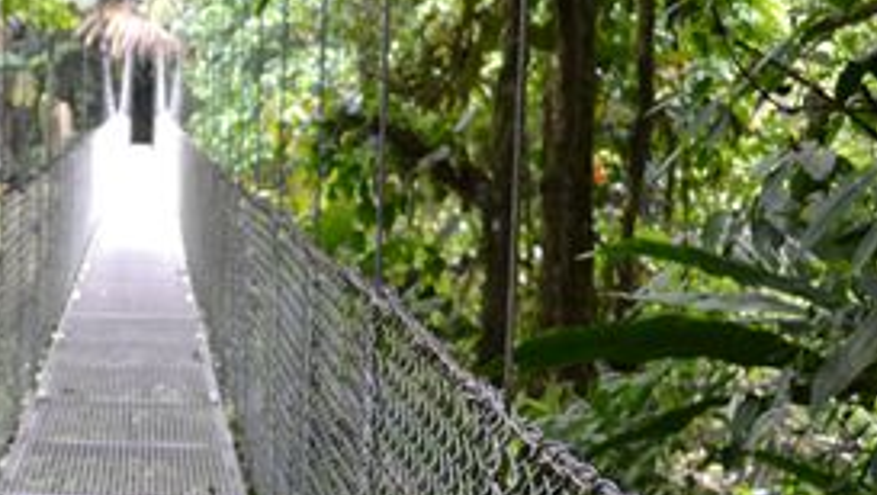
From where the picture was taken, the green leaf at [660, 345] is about 4.16 m away.
